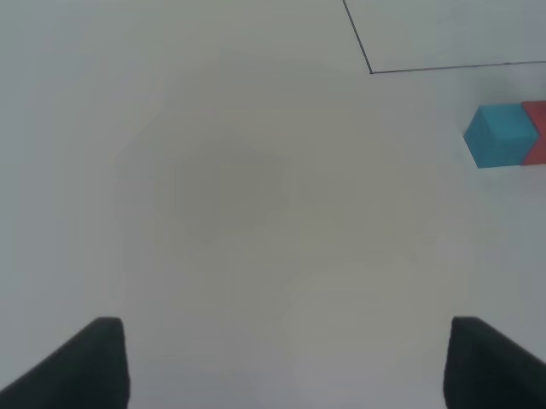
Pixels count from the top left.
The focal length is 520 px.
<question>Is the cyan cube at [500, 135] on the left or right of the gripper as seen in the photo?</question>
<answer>right</answer>
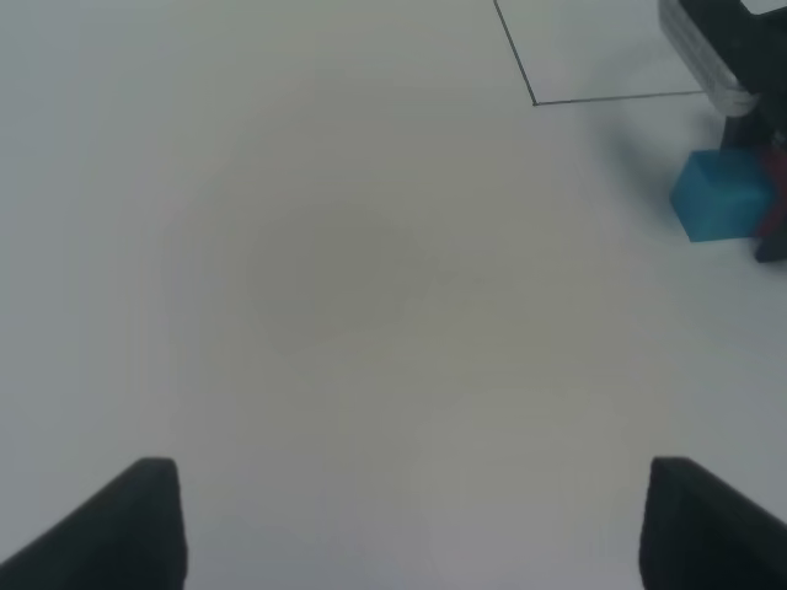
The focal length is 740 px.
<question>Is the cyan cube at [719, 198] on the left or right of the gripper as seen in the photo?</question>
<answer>right</answer>
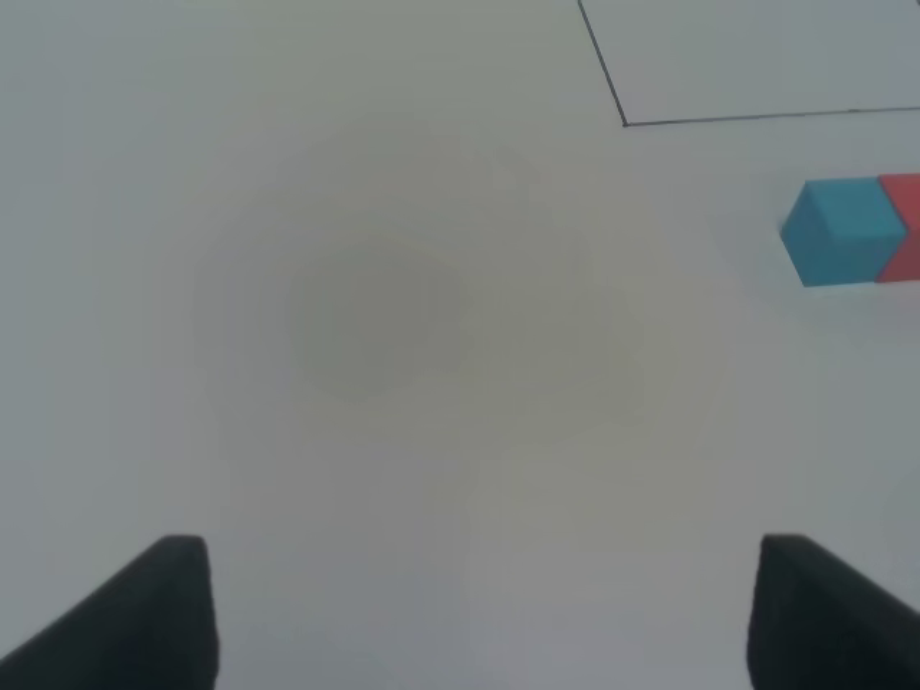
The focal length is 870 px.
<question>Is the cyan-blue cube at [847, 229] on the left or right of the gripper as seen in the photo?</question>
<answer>right</answer>
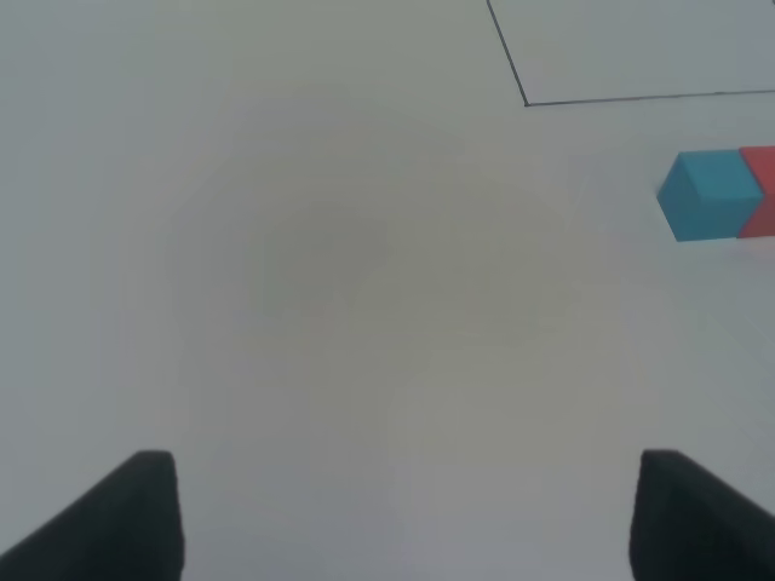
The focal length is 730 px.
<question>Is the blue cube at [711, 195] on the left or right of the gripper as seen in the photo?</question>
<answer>right</answer>
